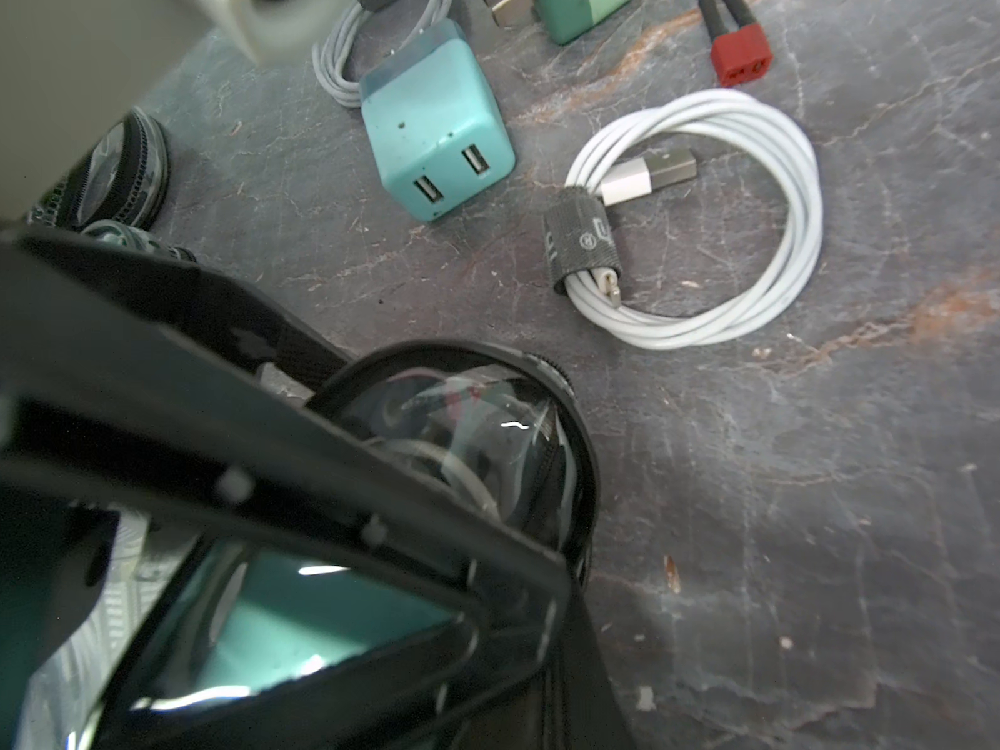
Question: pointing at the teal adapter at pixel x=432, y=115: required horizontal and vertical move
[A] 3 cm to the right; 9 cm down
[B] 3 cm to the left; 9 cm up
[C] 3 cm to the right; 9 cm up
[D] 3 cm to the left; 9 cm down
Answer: B

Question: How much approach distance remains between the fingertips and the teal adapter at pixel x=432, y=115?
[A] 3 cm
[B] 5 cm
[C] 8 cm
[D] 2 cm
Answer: C

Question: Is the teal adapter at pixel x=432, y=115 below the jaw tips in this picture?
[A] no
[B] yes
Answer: A

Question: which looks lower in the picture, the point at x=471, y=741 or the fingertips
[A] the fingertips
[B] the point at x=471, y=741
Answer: B

